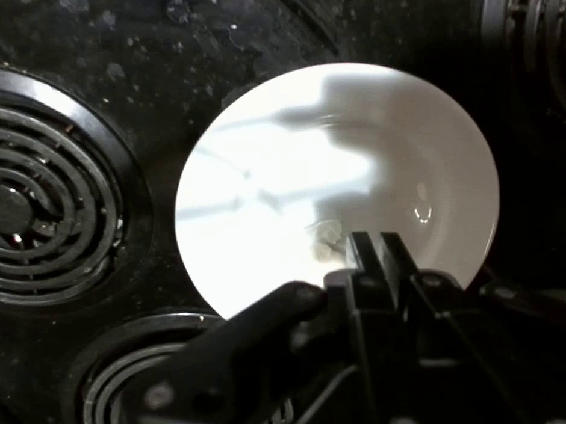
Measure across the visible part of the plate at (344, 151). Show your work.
True size ≈ 21.2 cm
Opposite edges: (175, 204), (493, 162)
Size in pixels = √((493 - 175)² + (204 - 162)²) = 321 px
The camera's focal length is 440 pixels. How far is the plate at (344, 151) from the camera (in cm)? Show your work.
Distance from the camera = focal length · true size / size in pixels = 440 · 21.2 / 321 = 29.1 cm
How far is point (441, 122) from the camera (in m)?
0.283
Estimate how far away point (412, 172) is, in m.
0.306
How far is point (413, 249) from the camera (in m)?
0.334
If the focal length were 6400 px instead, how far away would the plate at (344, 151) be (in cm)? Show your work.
Distance from the camera = focal length · true size / size in pixels = 6400 · 21.2 / 321 = 422.7 cm
